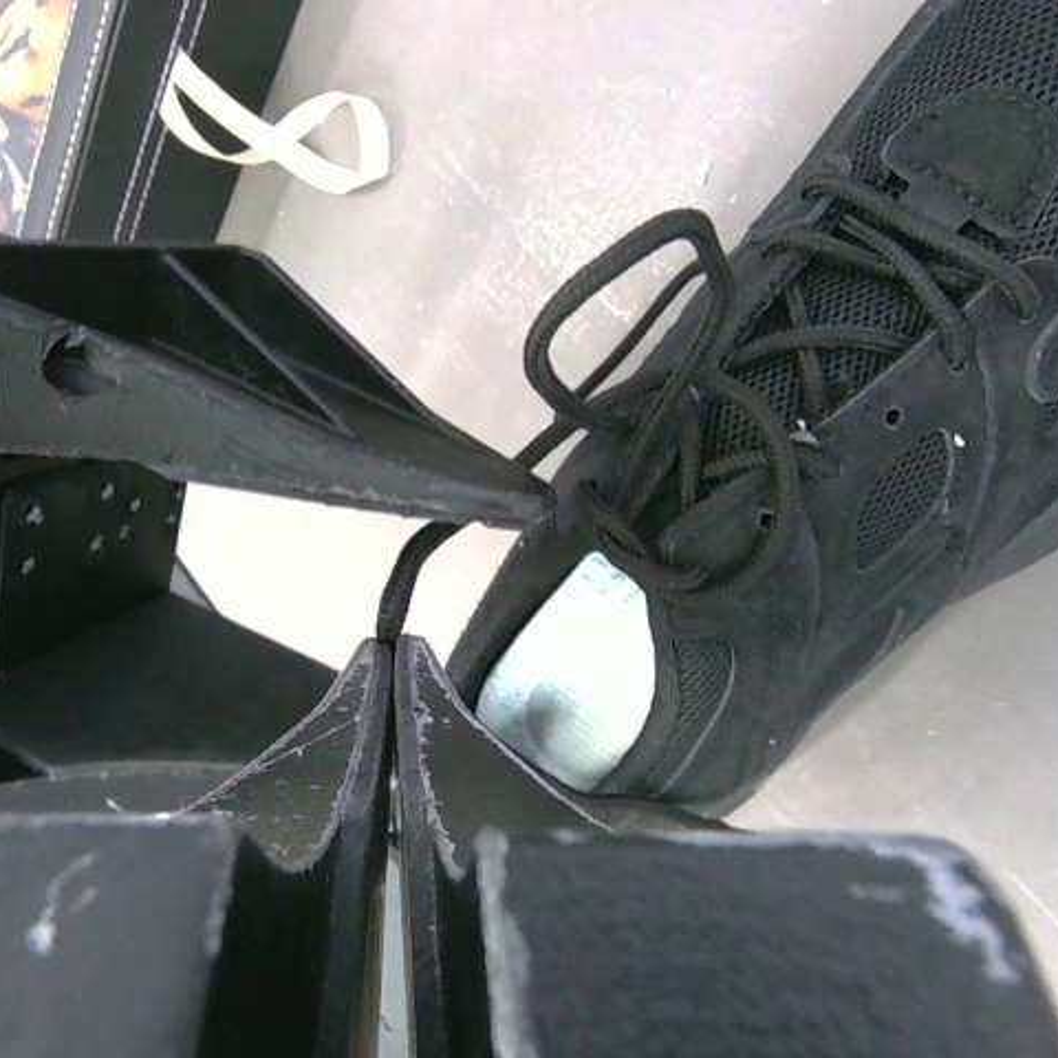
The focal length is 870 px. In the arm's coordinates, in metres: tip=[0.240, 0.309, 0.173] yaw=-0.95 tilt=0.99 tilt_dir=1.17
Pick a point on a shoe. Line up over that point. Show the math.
Shoe: pixel (869, 424)
Going straight down, the gripper lands at: (604, 597)
Error right in the image: about 0.060 m
Error up in the image: about 0.041 m
Image right, in the arm's axes = (cos(yaw), sin(yaw)) = (cos(-0.95), sin(-0.95)) = (0.582, -0.813)
Image up, in the arm's axes = (-sin(yaw), cos(yaw)) = (0.813, 0.582)
Move = error right * image right + error up * image up = 0.060 * (0.582, -0.813) + 0.041 * (0.813, 0.582) = (0.068, -0.025) m
New position = tip + move = (0.240, 0.309) + (0.068, -0.025) = (0.308, 0.284) m
Length of the move = sqrt(0.068^2 + (-0.025)^2) = 0.072 m
Lined up before moving (within 0.02 m)? 0.072 >= 0.02, so no
